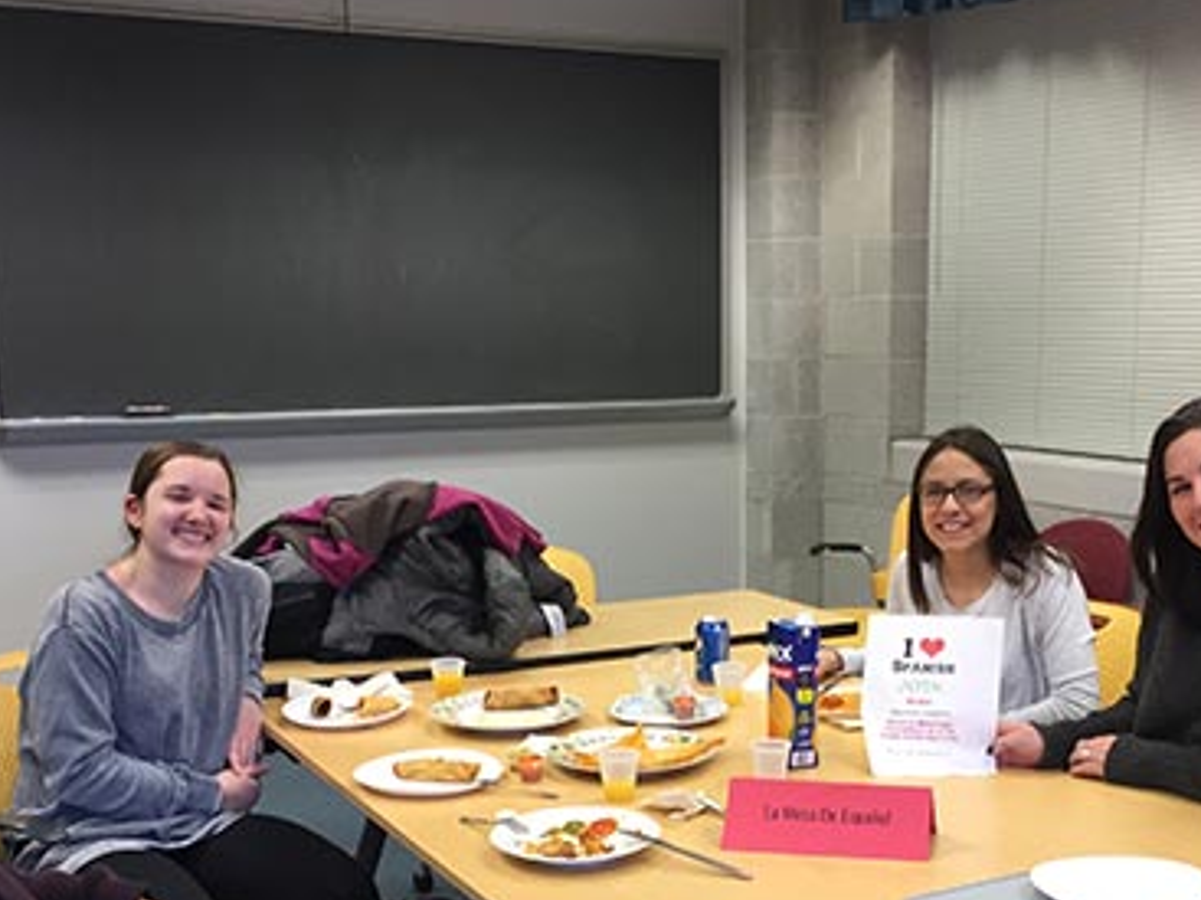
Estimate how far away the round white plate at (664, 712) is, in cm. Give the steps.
Opposite edges: (609, 708), (728, 711)
Actual size ≈ 20.2 cm
Apparent size = √((728 − 609)² + (711 − 708)²) = 119 px
Focal length ≈ 1630 px
Depth = focal length × actual size ÷ apparent size = 1630 × 20.2 ÷ 119 = 276.7 cm
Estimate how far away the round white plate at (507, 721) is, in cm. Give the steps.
Opposite edges: (430, 710), (582, 715)
Actual size ≈ 25.4 cm
Apparent size = √((582 − 430)² + (715 − 710)²) = 152 px
Depth = focal length × actual size ÷ apparent size = 1630 × 25.4 ÷ 152 = 272.4 cm
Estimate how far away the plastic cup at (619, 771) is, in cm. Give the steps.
Opposite edges: (619, 743), (619, 805)
Actual size ≈ 8.7 cm
Apparent size = 805 − 743 = 62 px
Depth = focal length × actual size ÷ apparent size = 1630 × 8.7 ÷ 62 = 228.7 cm
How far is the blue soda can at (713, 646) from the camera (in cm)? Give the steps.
Opposite edges: (713, 616), (712, 684)
Actual size ≈ 12.5 cm
Apparent size = √((713 − 712)² + (684 − 616)²) = 68 px
Depth = focal length × actual size ÷ apparent size = 1630 × 12.5 ÷ 68 = 299.6 cm
